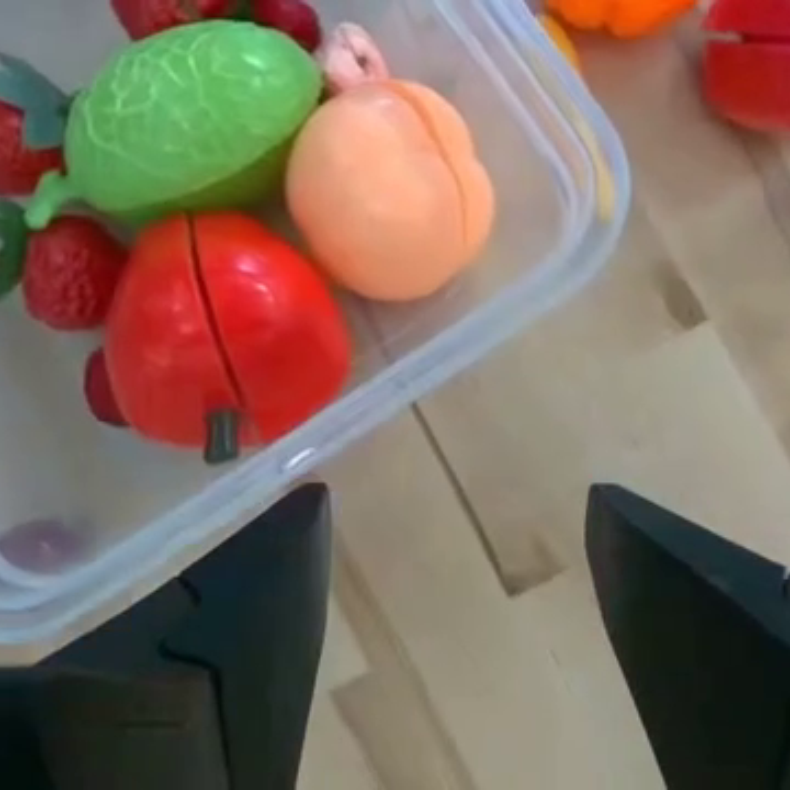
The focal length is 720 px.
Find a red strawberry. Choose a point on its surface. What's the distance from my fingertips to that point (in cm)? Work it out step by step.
Where the fingertips would meet: at (481, 515), depth: about 10.9 cm
Red strawberry: at (20, 102), depth: about 18.9 cm
Forward = object depth - fingertip depth = 18.9 - 10.9 = 8.0 cm
Right of the fingertips: about -11.5 cm
Down from the fingertips: about -9.6 cm
Total distance = sqrt(forward^2 + right^2 + down^2) = sqrt(8.0^2 + (-11.5)^2 + (-9.6)^2) = 17.0 cm
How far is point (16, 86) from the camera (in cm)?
19.0
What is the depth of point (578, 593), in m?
0.200
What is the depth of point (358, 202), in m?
0.167
